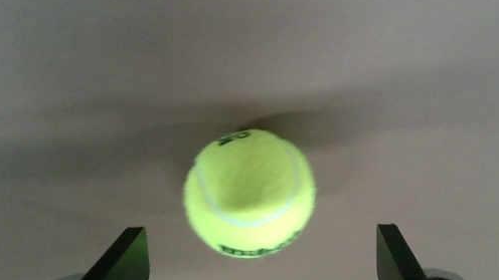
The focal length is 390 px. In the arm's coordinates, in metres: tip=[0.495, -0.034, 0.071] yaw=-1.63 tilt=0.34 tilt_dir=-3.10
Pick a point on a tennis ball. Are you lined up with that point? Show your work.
Tennis ball: at (248, 191)
Where the gripper would land: (262, 193)
Gap right in the image ≈ -0.006 m
Gap up in the image ≈ 0.001 m
Image right, in the arm's axes = (cos(yaw), sin(yaw)) = (cos(-1.63), sin(-1.63)) = (-0.059, -0.998)
Image up, in the arm's axes = (-sin(yaw), cos(yaw)) = (0.998, -0.059)
Move = gap right · image right + gap up · image up = -0.006 · (-0.059, -0.998) + 0.001 · (0.998, -0.059) = (0.001, 0.006) m
Goal = tip + move = (0.495, -0.034) + (0.001, 0.006) = (0.496, -0.028) m
Distance to move = √(0.001² + 0.006²) = 0.006 m
Lined up (within 0.02 m)? 0.006 < 0.02, so yes
